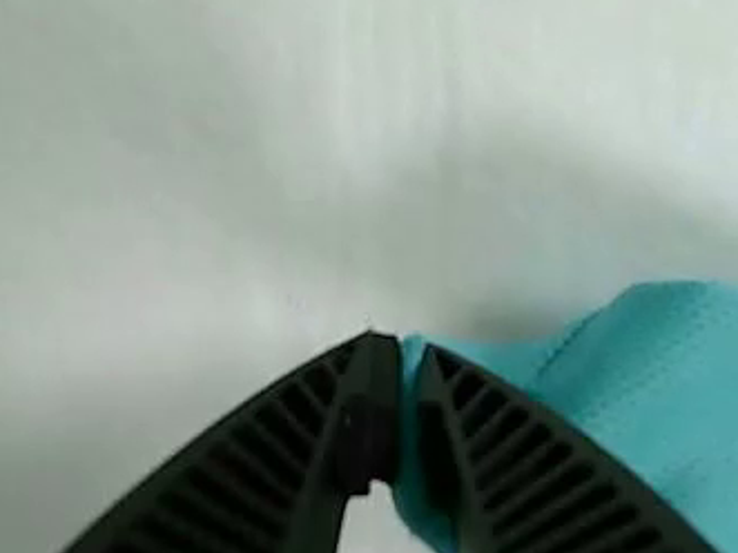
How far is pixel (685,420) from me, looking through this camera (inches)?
Estimated at 5.6 in.
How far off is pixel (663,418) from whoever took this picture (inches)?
5.6 in or so.
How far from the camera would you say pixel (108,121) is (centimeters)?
I'd estimate 16.2 cm.
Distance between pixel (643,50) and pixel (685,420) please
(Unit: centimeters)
My estimate is 5.5 cm.
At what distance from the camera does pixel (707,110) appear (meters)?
Roughly 0.149 m from the viewpoint.
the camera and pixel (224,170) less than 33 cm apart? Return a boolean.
true
